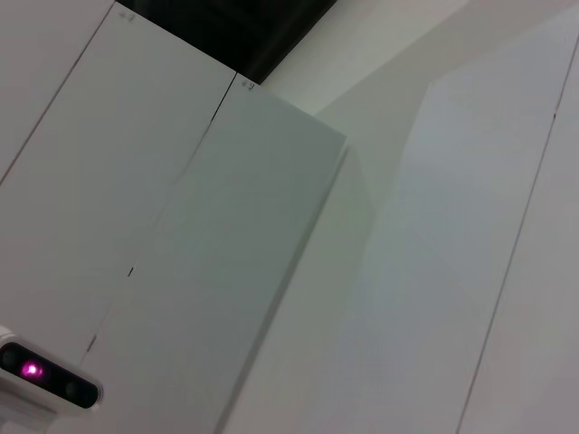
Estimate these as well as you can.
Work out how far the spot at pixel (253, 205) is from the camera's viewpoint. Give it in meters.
1.34
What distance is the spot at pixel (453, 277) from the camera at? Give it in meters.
0.78
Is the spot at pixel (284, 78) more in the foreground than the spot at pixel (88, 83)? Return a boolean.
false
